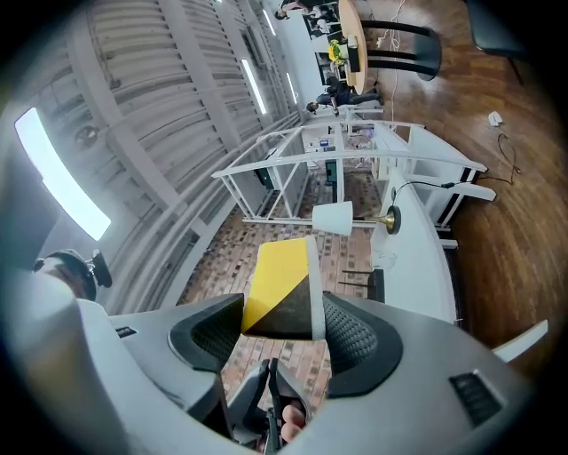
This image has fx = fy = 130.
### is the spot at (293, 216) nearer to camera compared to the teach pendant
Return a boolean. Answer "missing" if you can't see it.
missing

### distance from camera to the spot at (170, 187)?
139 centimeters from the camera.

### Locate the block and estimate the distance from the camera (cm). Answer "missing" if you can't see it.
(280, 284), 11 centimeters

